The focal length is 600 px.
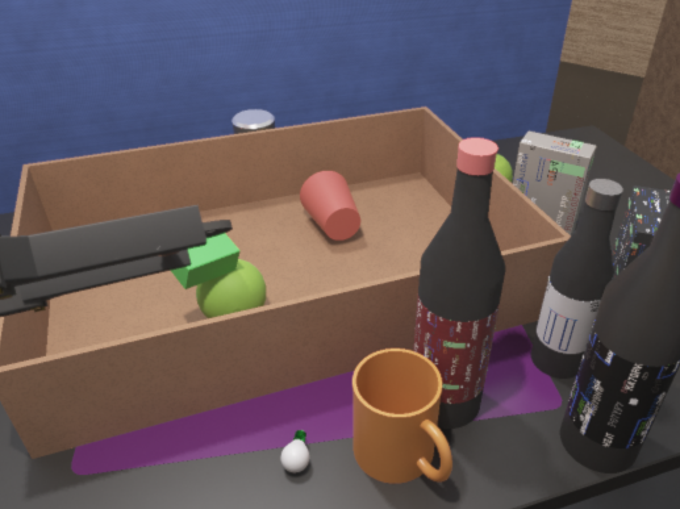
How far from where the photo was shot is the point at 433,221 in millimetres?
916

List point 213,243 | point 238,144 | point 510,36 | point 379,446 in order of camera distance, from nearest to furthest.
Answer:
point 379,446 → point 213,243 → point 238,144 → point 510,36

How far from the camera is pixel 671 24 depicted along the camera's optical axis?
5.028ft

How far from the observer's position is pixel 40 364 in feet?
1.769

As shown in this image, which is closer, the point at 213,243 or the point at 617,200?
the point at 617,200

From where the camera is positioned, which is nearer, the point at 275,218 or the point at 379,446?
the point at 379,446

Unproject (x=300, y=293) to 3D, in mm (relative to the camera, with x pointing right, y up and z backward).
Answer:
(-51, -52, -785)

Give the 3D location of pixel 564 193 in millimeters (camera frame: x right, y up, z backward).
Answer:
(289, 78, -755)

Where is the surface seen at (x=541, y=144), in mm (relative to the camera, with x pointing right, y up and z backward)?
(254, 140, -745)

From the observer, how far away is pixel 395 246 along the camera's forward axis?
866 millimetres

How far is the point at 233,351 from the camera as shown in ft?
1.980

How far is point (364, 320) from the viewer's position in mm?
638

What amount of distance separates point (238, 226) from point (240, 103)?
33.2cm

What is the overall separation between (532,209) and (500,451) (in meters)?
0.299

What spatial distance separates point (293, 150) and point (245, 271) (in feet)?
0.995

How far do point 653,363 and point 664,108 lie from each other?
4.554ft

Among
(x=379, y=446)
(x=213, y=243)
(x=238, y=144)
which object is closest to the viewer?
(x=379, y=446)

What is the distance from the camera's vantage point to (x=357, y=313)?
24.76 inches

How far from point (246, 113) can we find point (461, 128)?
1.790ft

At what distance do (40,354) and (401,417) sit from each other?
0.425m

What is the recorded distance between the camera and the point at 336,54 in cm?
113.5

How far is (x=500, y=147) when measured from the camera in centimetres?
111.9
